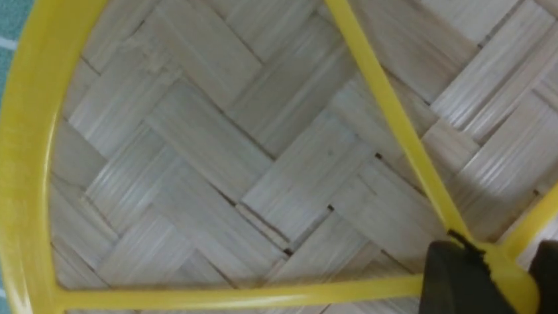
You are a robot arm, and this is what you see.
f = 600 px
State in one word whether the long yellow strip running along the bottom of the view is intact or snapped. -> Intact
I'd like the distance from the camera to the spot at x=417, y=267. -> 13.1 centimetres
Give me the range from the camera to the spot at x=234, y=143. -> 13.1 centimetres
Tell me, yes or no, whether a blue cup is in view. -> No, there's no blue cup.
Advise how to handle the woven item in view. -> Hold it by its firm yellow parts and avoid pressing on the thin woven strips.
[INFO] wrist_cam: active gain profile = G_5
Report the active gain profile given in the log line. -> G_5
